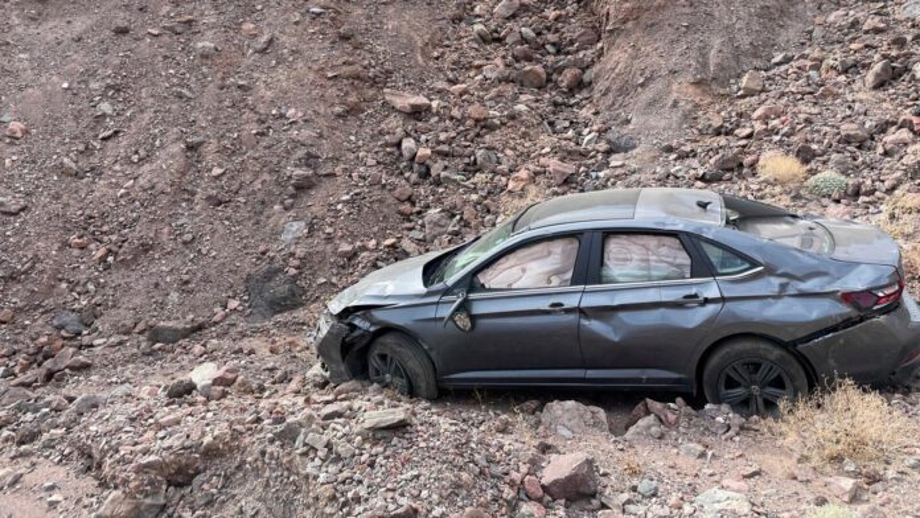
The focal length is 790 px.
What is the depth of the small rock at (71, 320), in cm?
907.8
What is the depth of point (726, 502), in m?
4.566
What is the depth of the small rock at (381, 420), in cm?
529.7
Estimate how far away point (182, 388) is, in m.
6.836
